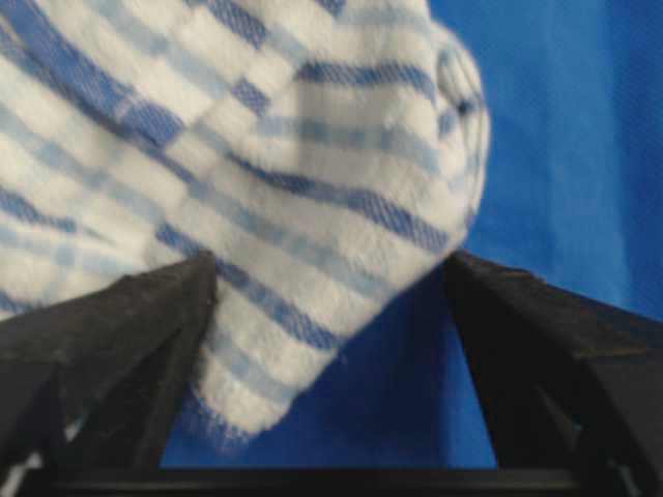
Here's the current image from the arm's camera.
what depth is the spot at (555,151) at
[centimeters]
15.7 centimeters.
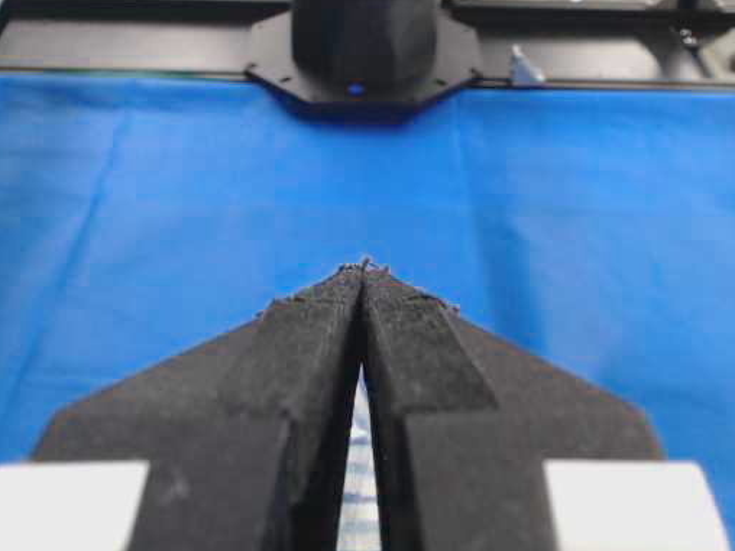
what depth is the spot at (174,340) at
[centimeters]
55.5 centimeters.
